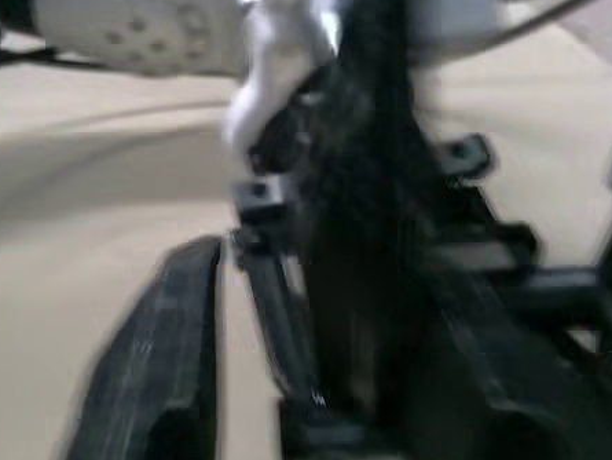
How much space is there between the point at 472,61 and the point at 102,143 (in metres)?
0.209

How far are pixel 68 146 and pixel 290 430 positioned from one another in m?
0.214

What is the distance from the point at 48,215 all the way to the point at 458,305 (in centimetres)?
19.1

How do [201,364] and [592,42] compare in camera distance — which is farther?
[592,42]

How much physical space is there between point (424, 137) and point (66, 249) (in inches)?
6.59

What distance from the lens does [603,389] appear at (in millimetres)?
102

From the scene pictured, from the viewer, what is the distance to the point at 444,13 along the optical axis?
10.1 centimetres

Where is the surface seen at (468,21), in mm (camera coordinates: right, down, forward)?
(31, -40, 103)

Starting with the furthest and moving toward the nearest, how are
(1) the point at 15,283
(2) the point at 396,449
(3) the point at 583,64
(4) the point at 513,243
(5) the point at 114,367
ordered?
(3) the point at 583,64
(1) the point at 15,283
(4) the point at 513,243
(2) the point at 396,449
(5) the point at 114,367

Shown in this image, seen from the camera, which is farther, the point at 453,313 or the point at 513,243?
the point at 513,243

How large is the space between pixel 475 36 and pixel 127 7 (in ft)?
0.463

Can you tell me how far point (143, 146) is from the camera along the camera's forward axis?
253mm

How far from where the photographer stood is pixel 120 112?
27.8 centimetres

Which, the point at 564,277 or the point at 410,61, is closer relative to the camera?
the point at 410,61

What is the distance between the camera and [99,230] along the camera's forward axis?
210 millimetres

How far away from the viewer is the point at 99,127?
26.7 cm

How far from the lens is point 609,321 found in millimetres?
109

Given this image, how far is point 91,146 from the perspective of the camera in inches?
10.01

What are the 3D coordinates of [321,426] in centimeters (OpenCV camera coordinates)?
(0.2, 3.1, 8.9)

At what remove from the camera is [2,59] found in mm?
267

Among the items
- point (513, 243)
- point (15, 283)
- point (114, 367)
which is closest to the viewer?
point (114, 367)

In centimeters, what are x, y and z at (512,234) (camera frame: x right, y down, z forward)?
(4.7, 0.1, 12.8)

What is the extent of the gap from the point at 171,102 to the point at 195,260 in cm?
22.1
